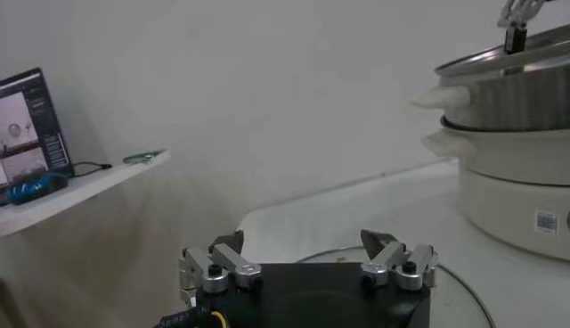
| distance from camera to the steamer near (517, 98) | 275mm |
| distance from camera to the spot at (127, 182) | 782mm |
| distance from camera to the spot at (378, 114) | 660mm |
